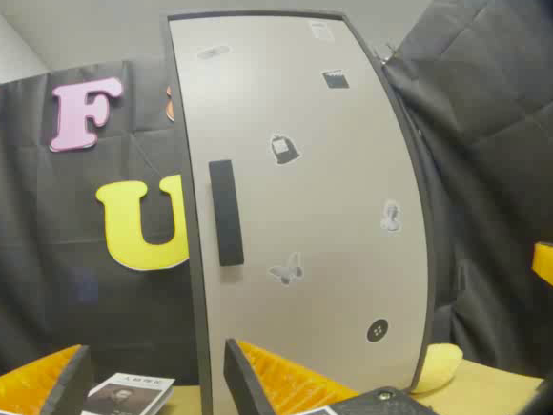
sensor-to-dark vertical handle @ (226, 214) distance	0.419 m
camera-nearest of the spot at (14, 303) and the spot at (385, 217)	the spot at (385, 217)
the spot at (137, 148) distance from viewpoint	0.956 m
